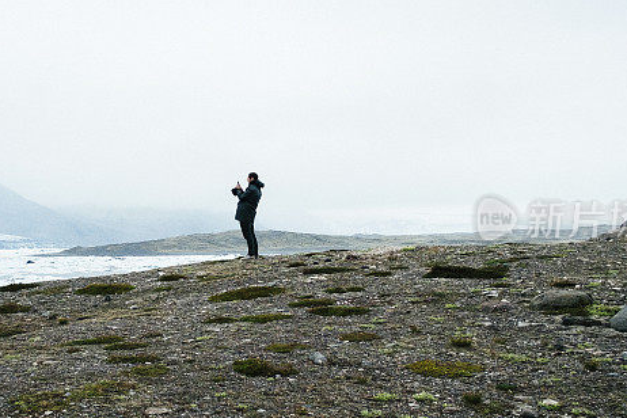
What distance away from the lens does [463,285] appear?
72.7 ft

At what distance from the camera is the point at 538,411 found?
34.0 ft

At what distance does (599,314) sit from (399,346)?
6072 millimetres

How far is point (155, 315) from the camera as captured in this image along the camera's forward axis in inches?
797

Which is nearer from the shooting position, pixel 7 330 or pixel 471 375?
pixel 471 375

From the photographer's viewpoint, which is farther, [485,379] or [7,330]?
[7,330]

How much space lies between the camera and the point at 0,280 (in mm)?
58583

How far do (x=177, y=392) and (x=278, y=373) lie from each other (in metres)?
2.47

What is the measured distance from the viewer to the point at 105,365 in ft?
43.7

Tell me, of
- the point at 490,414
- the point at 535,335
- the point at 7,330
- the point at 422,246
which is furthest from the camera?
the point at 422,246

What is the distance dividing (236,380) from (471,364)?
5386 mm

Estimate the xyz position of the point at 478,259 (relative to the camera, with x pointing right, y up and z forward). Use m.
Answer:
(7.97, -2.60, 28.48)

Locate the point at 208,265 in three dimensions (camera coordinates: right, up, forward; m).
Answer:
(-6.79, -3.67, 34.15)

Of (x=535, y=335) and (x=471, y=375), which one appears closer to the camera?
(x=471, y=375)

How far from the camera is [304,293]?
22.6 m

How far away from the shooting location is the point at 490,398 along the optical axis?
1107 centimetres

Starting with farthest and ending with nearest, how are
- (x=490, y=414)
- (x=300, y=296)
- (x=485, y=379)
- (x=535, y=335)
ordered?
(x=300, y=296)
(x=535, y=335)
(x=485, y=379)
(x=490, y=414)

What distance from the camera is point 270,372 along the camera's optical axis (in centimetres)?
1259

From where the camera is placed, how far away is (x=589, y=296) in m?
18.3

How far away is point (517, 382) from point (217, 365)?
21.8 feet

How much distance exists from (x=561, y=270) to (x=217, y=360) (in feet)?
51.7

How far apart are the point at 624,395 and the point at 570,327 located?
4.85 m

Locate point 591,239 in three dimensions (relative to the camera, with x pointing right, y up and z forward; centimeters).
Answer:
(1744, -207, 3791)
